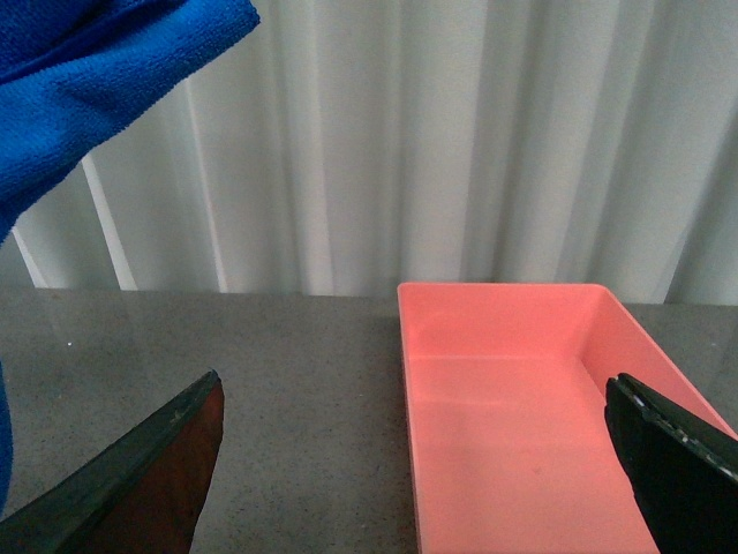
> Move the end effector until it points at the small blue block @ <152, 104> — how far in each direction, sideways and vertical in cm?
Small blue block not found.
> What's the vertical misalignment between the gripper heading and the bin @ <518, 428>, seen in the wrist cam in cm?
30.1 down
